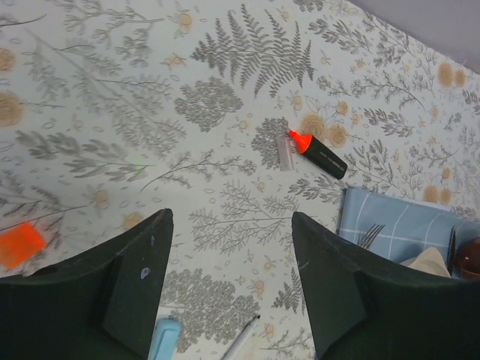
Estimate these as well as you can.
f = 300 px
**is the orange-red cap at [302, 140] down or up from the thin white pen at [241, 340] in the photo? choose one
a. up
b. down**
a

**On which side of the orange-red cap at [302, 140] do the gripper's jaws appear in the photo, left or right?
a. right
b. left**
b

